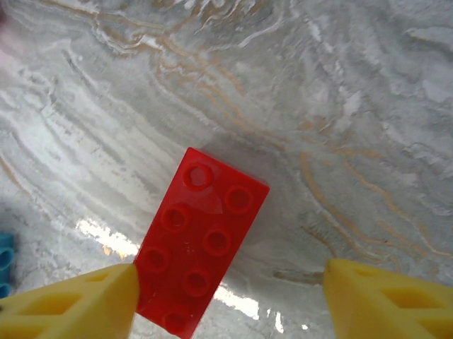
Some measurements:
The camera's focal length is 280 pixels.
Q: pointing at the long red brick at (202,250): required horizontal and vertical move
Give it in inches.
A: Left 0.4 inches / up 0.3 inches.
